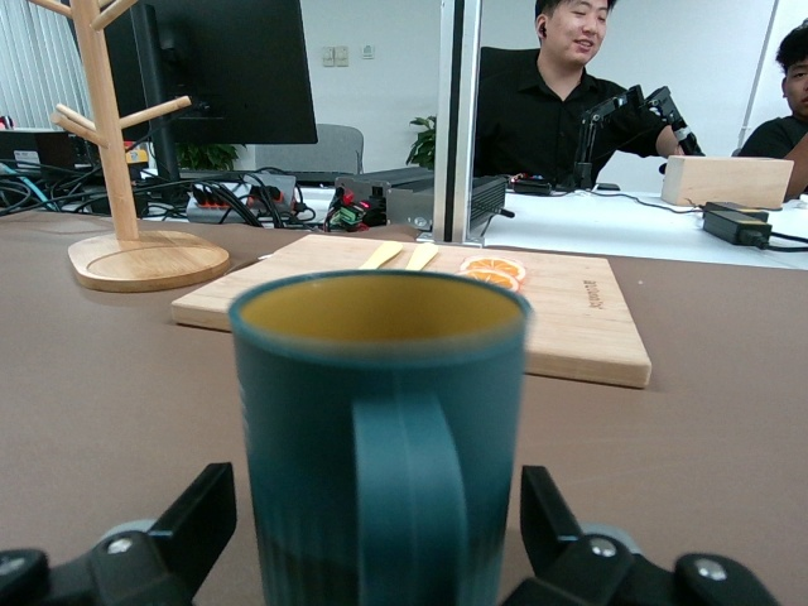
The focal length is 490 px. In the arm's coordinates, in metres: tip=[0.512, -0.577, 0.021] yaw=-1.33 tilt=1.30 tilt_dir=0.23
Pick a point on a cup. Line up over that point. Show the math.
Cup: pixel (380, 429)
Going straight down, the gripper lands at: (378, 553)
Error right in the picture: about 0.004 m
Error up in the picture: about -0.052 m, ignoring height (the point only appears above the landing spot because of the viewpoint)
Picture right, in the arm's axes = (cos(yaw), sin(yaw)) = (cos(-1.33), sin(-1.33)) = (0.238, -0.971)
Picture up, in the arm's axes = (-sin(yaw), cos(yaw)) = (0.971, 0.238)
Move = error right * picture right + error up * picture up = 0.004 * (0.238, -0.971) + (-0.052) * (0.971, 0.238) = (-0.050, -0.016) m
New position = tip + move = (0.512, -0.577) + (-0.050, -0.016) = (0.462, -0.593) m
Distance to move = sqrt((-0.050)^2 + (-0.016)^2) = 0.052 m
Lined up before the move (within 0.02 m)? 0.052 >= 0.02, so no
